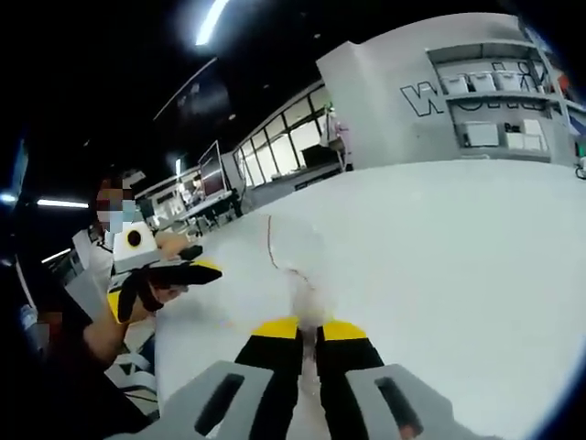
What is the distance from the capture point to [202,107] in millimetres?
647

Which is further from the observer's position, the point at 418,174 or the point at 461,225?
the point at 418,174

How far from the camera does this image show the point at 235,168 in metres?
5.450

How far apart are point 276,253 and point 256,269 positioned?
54 millimetres

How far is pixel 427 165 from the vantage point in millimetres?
788

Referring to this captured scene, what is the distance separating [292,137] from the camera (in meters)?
4.203

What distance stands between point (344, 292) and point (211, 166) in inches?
34.61

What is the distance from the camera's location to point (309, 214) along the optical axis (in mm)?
562

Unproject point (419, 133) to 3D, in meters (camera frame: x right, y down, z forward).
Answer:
(1.428, -1.179, 1.868)

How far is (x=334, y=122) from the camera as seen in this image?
2531mm

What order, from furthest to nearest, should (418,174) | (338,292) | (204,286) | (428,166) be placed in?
(428,166) → (418,174) → (204,286) → (338,292)

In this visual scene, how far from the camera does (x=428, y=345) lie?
0.104 meters

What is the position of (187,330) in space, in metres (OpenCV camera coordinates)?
(-0.161, 0.140, 0.203)

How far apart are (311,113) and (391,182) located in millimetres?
3693

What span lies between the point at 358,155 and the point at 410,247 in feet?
8.932

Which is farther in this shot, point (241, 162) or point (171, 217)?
point (241, 162)

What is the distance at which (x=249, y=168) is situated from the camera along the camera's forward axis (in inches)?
220.69
